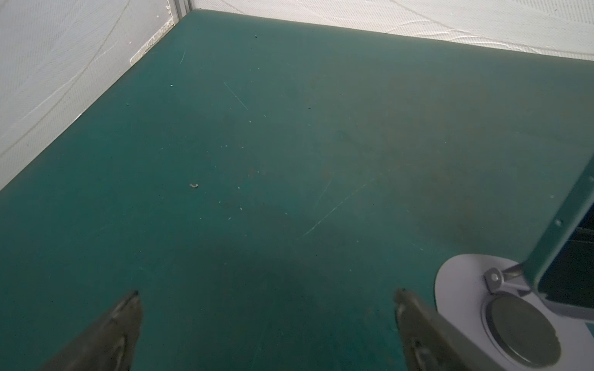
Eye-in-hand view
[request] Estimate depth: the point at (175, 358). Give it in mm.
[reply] About 145 millimetres.
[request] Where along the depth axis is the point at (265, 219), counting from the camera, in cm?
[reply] About 19.5 centimetres.
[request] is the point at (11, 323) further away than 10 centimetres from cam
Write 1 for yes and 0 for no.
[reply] 1
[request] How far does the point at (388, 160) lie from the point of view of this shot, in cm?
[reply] About 23.7 centimetres.
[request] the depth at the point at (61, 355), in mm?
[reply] About 62 millimetres.
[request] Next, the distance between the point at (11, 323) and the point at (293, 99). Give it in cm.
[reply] About 26.7 centimetres.
